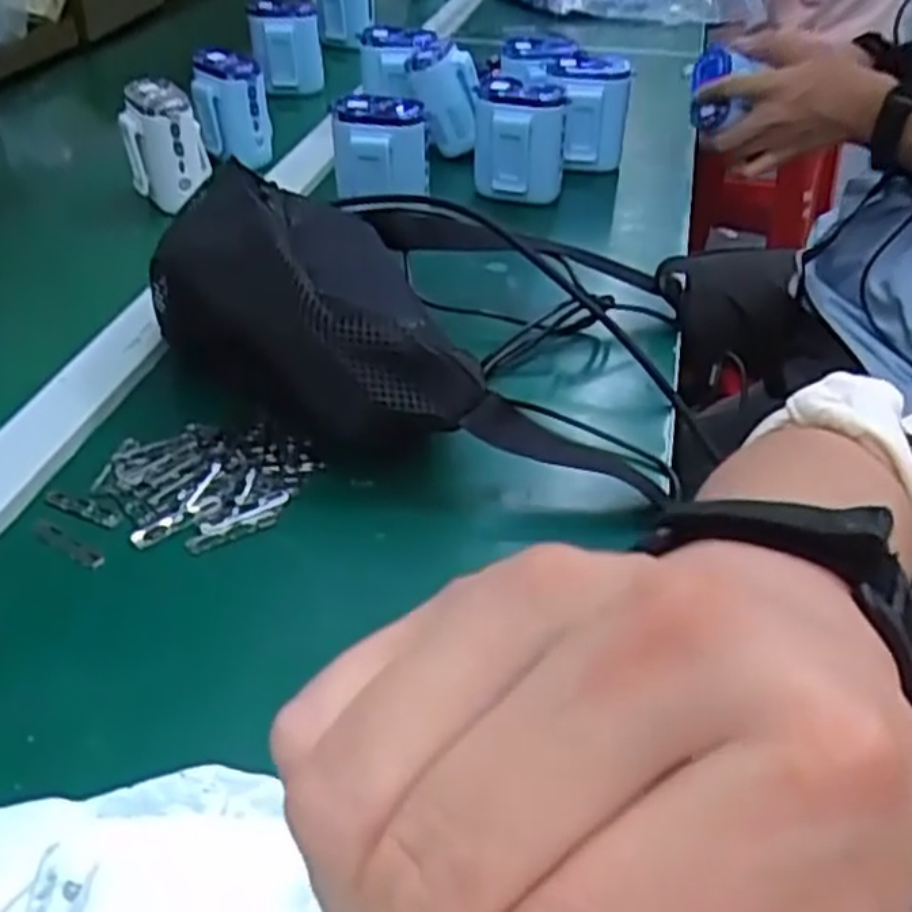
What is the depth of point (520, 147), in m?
0.675
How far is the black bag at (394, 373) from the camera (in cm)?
50.5
